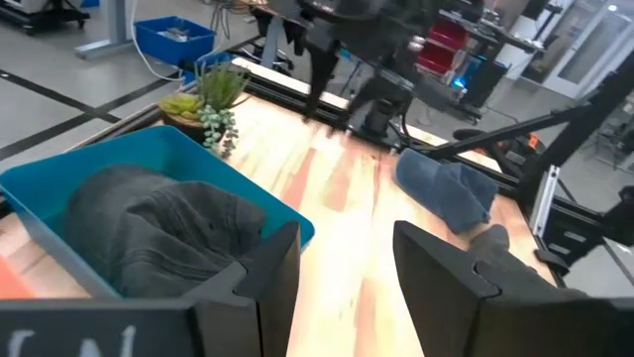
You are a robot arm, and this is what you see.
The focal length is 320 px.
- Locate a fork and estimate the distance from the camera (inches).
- This photo doesn't show any fork.
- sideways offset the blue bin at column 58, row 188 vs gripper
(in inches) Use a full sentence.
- The lateral move that lines the hand up with the blue bin at column 58, row 188 is 11.4 inches left.
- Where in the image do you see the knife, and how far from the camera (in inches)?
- I can't spot any knife.
